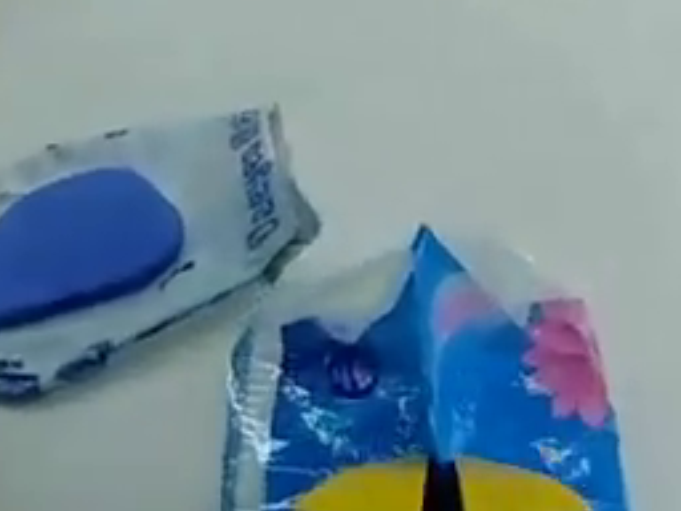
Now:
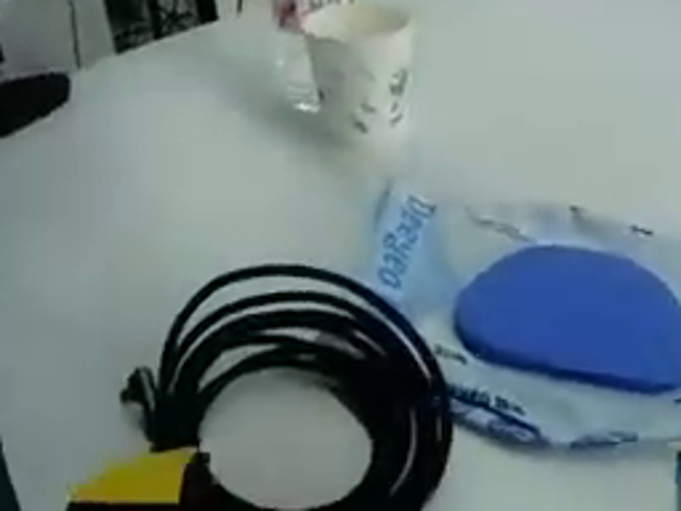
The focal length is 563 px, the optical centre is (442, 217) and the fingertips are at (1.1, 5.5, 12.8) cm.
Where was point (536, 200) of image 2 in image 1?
[21, 157]
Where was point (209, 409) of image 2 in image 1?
out of view
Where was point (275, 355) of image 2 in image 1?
out of view
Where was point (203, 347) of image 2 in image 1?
out of view
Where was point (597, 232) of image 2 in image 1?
[75, 158]
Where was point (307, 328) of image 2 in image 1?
out of view
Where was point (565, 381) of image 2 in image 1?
[61, 315]
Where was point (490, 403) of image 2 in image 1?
out of view
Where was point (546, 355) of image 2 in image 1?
[37, 298]
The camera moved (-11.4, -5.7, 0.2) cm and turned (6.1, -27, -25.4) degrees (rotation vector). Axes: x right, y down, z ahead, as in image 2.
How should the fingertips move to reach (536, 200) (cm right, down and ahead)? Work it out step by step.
Same point in image 1: (21, 157)
Lens distortion: too large to triangulate
Estimated depth ≈ 32.9 cm
Right of the camera = (x − centre x) × depth ÷ focal length = (536 − 442) × 32.9 ÷ 563 = 5.5 cm
Down from the camera = (y − centre y) × depth ÷ focal length = (200 − 217) × 32.9 ÷ 563 = -1.0 cm
From the fingertips = (right, down, depth) − fingertips = (5.5, -1.0, 32.9) − (1.1, 5.5, 12.8) = (4.4, -6.5, 20.1) cm
Would the fingertips close on that exact spot? no
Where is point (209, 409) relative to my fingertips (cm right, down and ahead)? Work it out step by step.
Same point in image 1: out of view, so can't triangulate
Estimated depth ≈ 20.9 cm
Right of the camera ≈ -9.7 cm
Down from the camera ≈ 7.9 cm
From the fingertips = (right, down, depth) − fingertips = (-9.7, 7.9, 20.9) − (1.1, 5.5, 12.8) = (-10.8, 2.4, 8.1) cm
Would the fingertips close on that exact spot? no
